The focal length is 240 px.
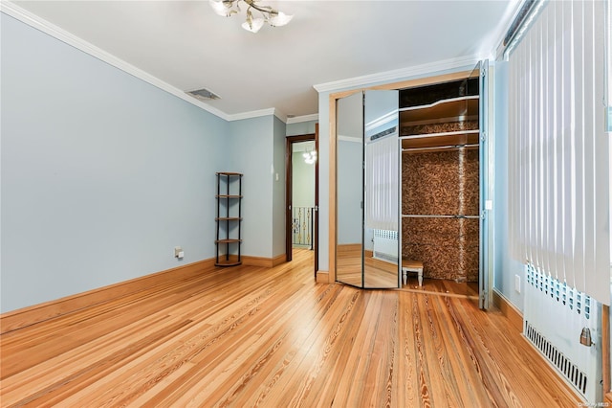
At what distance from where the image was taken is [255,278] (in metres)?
3.38

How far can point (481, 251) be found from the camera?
7.66 ft

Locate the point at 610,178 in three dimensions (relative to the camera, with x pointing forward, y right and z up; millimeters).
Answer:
(1008, 1257, 105)

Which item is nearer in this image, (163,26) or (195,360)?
(195,360)

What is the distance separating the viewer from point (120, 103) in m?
2.70

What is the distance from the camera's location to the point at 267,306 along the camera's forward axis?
7.72 ft

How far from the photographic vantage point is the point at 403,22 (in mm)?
2113

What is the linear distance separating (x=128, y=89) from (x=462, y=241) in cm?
445

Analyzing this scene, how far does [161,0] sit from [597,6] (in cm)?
263

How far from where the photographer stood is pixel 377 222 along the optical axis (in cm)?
291

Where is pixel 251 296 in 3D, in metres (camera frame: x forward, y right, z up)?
(2.64, -0.58, -1.00)

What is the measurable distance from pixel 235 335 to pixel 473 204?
312 cm

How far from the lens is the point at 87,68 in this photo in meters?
2.43

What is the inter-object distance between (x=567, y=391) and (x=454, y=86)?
300 cm

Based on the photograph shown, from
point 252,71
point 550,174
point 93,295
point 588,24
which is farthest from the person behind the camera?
point 252,71

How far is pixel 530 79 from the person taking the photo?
5.17 ft

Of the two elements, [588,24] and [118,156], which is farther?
[118,156]

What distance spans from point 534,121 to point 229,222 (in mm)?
4025

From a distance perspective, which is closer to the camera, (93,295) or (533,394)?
(533,394)

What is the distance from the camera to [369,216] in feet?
9.64

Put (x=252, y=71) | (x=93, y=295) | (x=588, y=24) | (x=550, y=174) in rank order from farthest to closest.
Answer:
(x=252, y=71), (x=93, y=295), (x=550, y=174), (x=588, y=24)

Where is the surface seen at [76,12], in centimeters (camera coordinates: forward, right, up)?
(203, -190, 158)

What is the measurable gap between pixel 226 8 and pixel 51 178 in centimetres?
209
